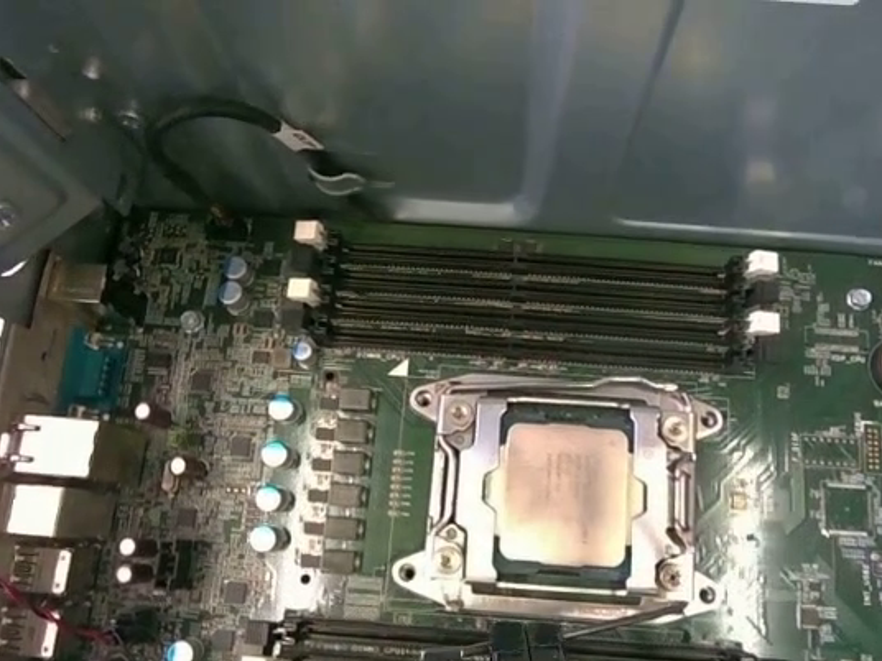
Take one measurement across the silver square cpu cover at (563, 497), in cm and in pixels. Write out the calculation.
Actual span ≈ 8.2 cm
Endpoints: (431, 492), (692, 502)
Span in the image = √((692 − 431)² + (502 − 492)²) = 261 px
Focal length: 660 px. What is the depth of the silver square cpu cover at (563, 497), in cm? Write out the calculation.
Depth = focal length × actual span / span in the image = 660 × 8.2 / 261 = 20.7 cm
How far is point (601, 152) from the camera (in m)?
0.184
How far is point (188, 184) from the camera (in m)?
0.202
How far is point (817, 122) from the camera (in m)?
0.164
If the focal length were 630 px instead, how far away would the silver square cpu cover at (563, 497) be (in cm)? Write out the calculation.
Depth = focal length × actual span / span in the image = 630 × 8.2 / 261 = 19.8 cm
